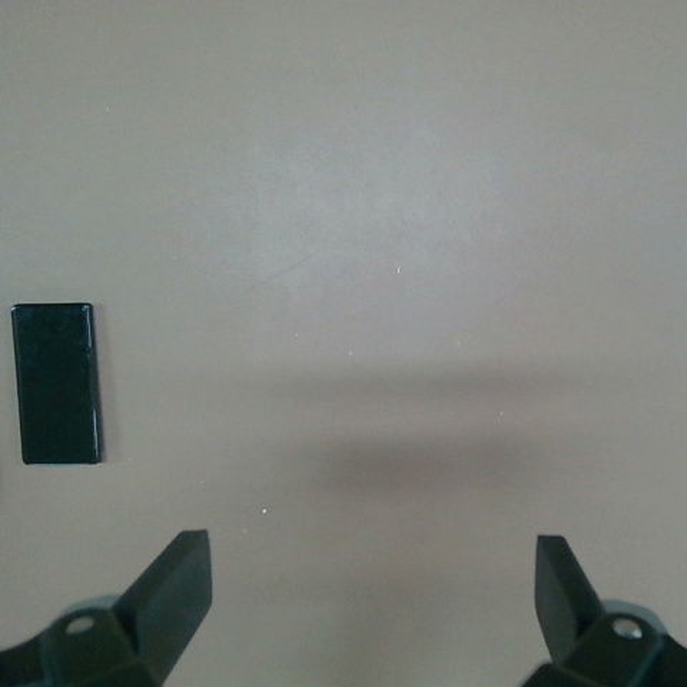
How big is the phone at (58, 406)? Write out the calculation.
Real size ≈ 15.7 cm
Edges: (51, 304), (63, 464)
Size in the image = sqrt((63 - 51)^2 + (464 - 304)^2) = 160 px
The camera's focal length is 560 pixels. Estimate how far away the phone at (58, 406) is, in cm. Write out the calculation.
Distance = focal length * real size / size in the image = 560 * 15.7 / 160 = 55.0 cm
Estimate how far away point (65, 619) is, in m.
0.108
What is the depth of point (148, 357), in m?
0.538
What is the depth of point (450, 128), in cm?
52.7
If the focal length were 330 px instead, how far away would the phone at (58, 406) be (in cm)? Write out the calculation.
Distance = focal length * real size / size in the image = 330 * 15.7 / 160 = 32.4 cm
